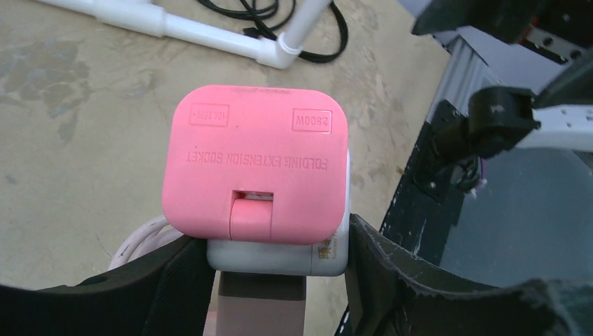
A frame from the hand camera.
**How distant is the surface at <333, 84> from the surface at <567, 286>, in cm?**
Best guess: 45.7 cm.

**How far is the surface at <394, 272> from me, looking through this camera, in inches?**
I'd say 3.1 in.

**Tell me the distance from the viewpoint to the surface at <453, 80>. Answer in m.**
It's about 0.600 m away.

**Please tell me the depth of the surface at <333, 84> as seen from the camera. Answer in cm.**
Estimated at 46.7 cm.

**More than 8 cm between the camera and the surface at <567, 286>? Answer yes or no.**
no

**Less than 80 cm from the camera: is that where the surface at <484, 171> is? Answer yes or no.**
yes

